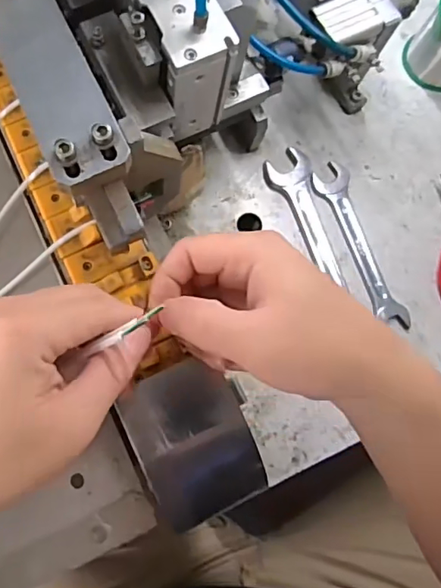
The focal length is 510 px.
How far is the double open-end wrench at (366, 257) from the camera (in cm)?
45.1
